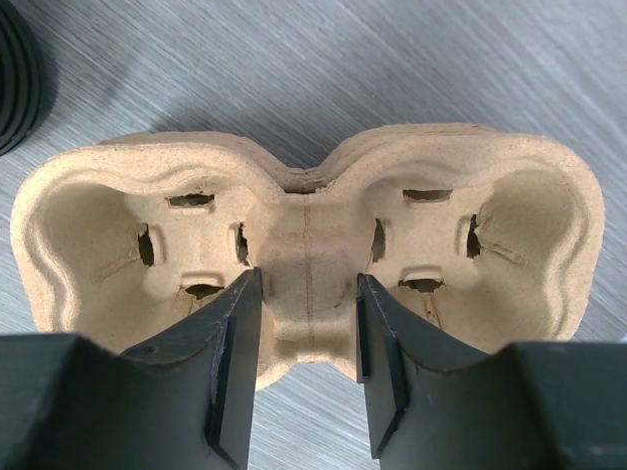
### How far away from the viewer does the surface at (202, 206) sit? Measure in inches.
~6.8 in

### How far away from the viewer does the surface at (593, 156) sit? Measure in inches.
~9.0 in

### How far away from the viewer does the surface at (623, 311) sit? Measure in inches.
~10.6 in

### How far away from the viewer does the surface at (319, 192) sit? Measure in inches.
~5.3 in

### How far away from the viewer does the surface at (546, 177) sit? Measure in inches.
~5.5 in

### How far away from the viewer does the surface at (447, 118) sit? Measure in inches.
~8.5 in

